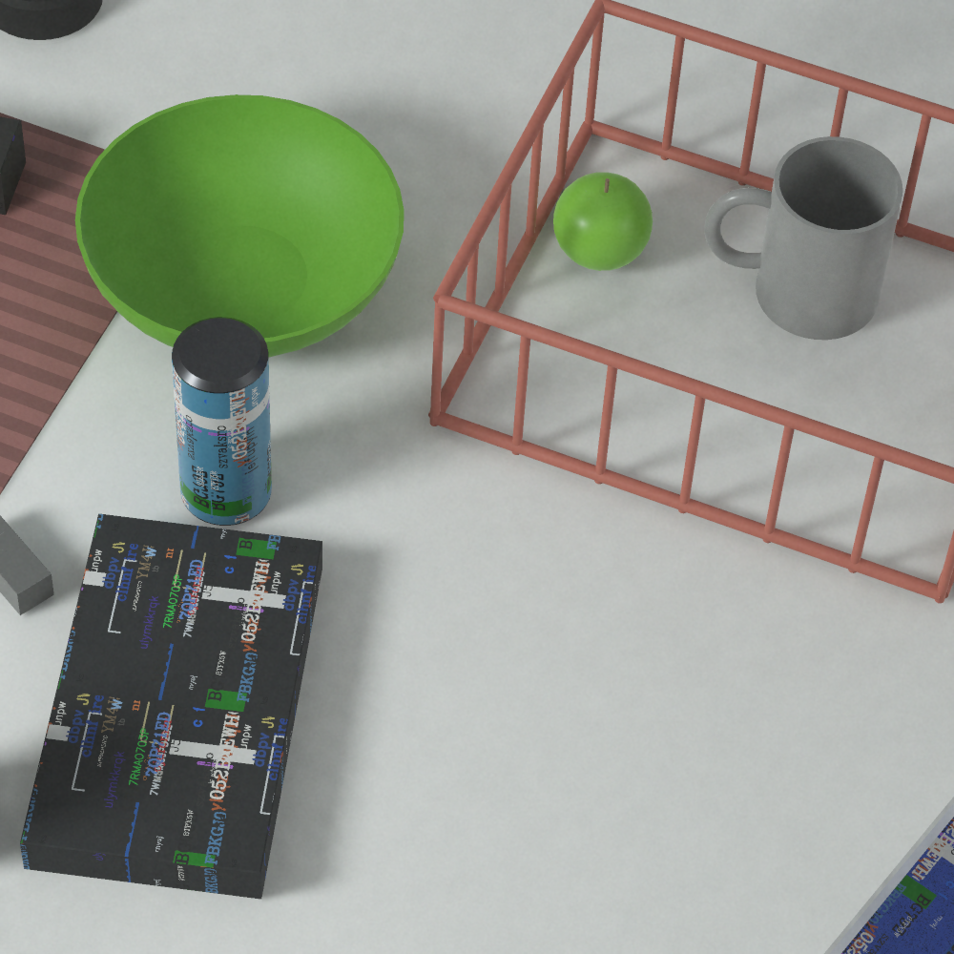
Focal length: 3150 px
From the lens, the mug located at (808, 257) is about 1.86 m away.
Pixel (783, 905) appears at a camera distance of 1.69 m.
The distance between the camera and the bowl located at (240, 219) comes out to 1.95 m.
The 3D distance between the box located at (175, 707) and the mug located at (808, 257) comes to 0.47 m.
The z-distance from the camera to the can located at (222, 420) is 1.74 m.
From where the picture was taken, the box located at (175, 707) is about 1.72 m away.
Measured from the camera, pixel (336, 129) is 1.93 m away.
